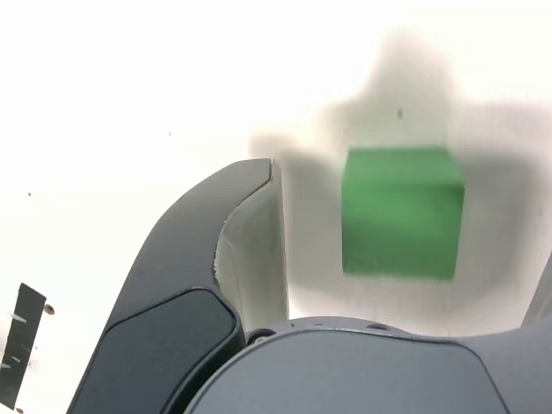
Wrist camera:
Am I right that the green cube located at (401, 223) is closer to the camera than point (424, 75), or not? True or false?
true
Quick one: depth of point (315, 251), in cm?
19.6 cm
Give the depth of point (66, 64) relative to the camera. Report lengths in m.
0.185 m
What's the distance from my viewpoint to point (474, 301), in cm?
18.7 cm
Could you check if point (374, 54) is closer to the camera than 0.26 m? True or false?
true
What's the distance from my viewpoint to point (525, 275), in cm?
17.4 cm
